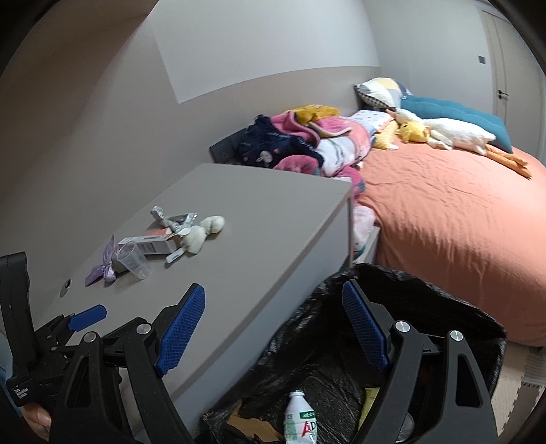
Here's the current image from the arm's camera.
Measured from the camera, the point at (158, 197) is 53.6 centimetres away.
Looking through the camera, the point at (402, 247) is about 64.6 centimetres away.
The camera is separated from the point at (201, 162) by 64.0 centimetres.
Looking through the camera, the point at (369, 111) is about 132.4 centimetres away.
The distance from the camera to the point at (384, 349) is 6.3 centimetres.
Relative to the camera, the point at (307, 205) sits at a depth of 33.2 centimetres.
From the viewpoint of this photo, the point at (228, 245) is 30.7 centimetres away.
